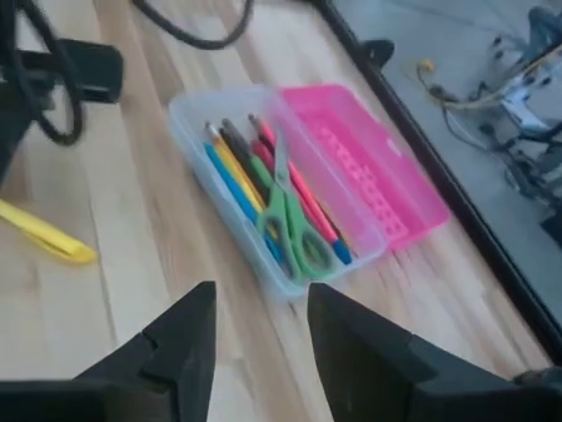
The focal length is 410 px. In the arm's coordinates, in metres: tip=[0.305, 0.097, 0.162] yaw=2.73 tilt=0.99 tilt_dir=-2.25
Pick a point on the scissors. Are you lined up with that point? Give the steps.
Scissors: pixel (303, 244)
Spot straight below the gripper: (129, 409)
Gap right in the image ≈ 0.131 m
Gap up in the image ≈ 0.141 m
Image right, in the arm's axes = (cos(yaw), sin(yaw)) = (cos(2.73), sin(2.73)) = (-0.916, 0.400)
Image up, in the arm's axes = (-sin(yaw), cos(yaw)) = (-0.400, -0.916)
Move = gap right × image right + gap up × image up = 0.131 × (-0.916, 0.400) + 0.141 × (-0.400, -0.916) = (-0.176, -0.077) m
New position = tip + move = (0.305, 0.097) + (-0.176, -0.077) = (0.129, 0.020) m
Length of the move = √((-0.176)² + (-0.077)²) = 0.192 m
Lined up (within 0.02 m)? 0.192 ≥ 0.02, so no
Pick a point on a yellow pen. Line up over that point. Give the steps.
Yellow pen: pixel (222, 149)
Spot straight below the gripper: (129, 409)
Gap right in the image ≈ 0.056 m
Gap up in the image ≈ 0.236 m
Image right, in the arm's axes = (cos(yaw), sin(yaw)) = (cos(2.73), sin(2.73)) = (-0.916, 0.400)
Image up, in the arm's axes = (-sin(yaw), cos(yaw)) = (-0.400, -0.916)
Move = gap right × image right + gap up × image up = 0.056 × (-0.916, 0.400) + 0.236 × (-0.400, -0.916) = (-0.146, -0.194) m
New position = tip + move = (0.305, 0.097) + (-0.146, -0.194) = (0.159, -0.097) m
Length of the move = √((-0.146)² + (-0.194)²) = 0.243 m
Lined up already (within 0.02 m)? 0.243 ≥ 0.02, so no
